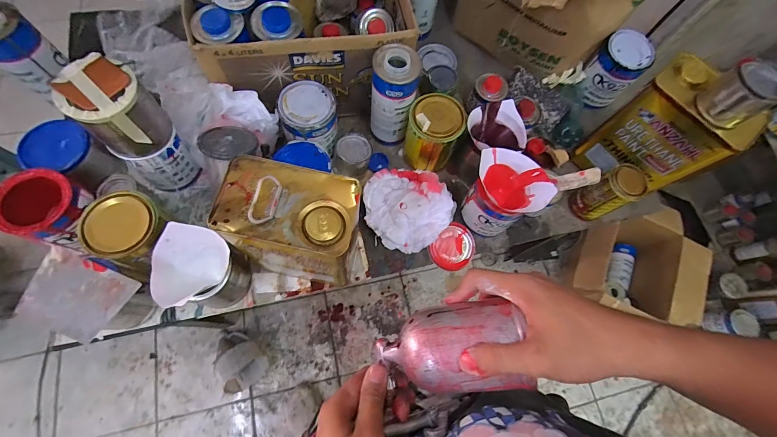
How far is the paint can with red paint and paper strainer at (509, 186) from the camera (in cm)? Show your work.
Opposite edges: (518, 151), (486, 236)
Actual span ≈ 16.7 cm
Span in pixels = √((518 − 486)² + (236 − 151)²) = 91 px
Focal length ≈ 340 px
Distance = focal length × actual span / span in pixels = 340 × 16.7 / 91 = 62.4 cm
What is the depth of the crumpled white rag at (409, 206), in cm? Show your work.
Opposite edges: (364, 206), (456, 206)
Actual span ≈ 18.1 cm
Span in pixels = 456 − 364 = 92 px
Distance = focal length × actual span / span in pixels = 340 × 18.1 / 92 = 66.9 cm
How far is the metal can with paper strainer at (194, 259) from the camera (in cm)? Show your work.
Opposite edges: (150, 264), (250, 264)
Actual span ≈ 16.3 cm
Span in pixels = 250 − 150 = 100 px
Distance = focal length × actual span / span in pixels = 340 × 16.3 / 100 = 55.4 cm
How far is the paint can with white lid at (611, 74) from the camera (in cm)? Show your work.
Opposite edges: (579, 102), (647, 38)
Actual span ≈ 20.9 cm
Span in pixels = √((647 − 579)² + (102 − 38)²) = 93 px
Distance = focal length × actual span / span in pixels = 340 × 20.9 / 93 = 76.4 cm
